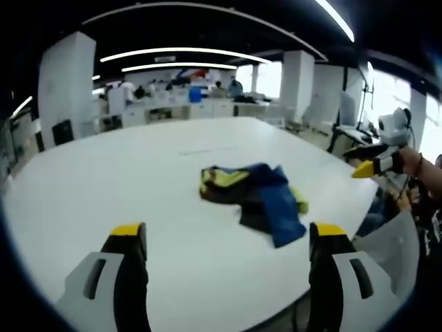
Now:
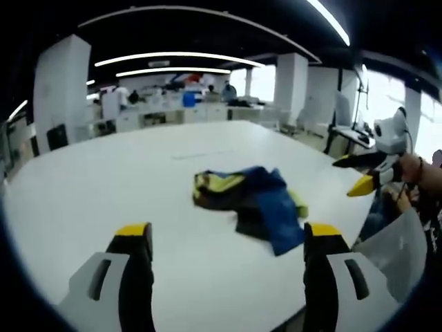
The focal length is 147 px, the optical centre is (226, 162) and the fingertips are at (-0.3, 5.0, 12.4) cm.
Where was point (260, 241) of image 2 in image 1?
[262, 234]
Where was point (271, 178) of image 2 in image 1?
[273, 175]
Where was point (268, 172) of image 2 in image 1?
[271, 169]
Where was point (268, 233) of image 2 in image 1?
[270, 226]
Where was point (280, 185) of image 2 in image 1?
[281, 181]
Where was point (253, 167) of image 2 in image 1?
[258, 164]
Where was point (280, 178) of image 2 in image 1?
[283, 174]
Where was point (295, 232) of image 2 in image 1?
[296, 226]
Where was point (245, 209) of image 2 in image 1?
[249, 203]
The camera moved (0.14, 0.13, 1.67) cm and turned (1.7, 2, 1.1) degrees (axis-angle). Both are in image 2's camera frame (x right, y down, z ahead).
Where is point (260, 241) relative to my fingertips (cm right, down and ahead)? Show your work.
Match in image 1: (262, 234)
Lens distortion: too large to triangulate
Depth ~ 24.2 cm
Right of the camera ~ 6.4 cm
Down from the camera ~ 14.8 cm
Offset = (right, down, depth) - fingertips = (6.4, 14.8, 24.2) - (-0.3, 5.0, 12.4) = (6.7, 9.8, 11.8) cm
Between the fingers? no
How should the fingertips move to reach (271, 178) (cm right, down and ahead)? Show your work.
Match in image 1: (273, 175)
Lens distortion: small
Without the rotation = (273, 175) rotated by (-1.7, -2, -1.1) degrees = (268, 178)
Disparity in x = 268 - 271 = -3 px, too small to triangulate
Depth ~ 33.1 cm
Right of the camera ~ 10.4 cm
Down from the camera ~ 3.7 cm
Offset = (right, down, depth) - fingertips = (10.4, 3.7, 33.1) - (-0.3, 5.0, 12.4) = (10.7, -1.3, 20.7) cm
Between the fingers? no
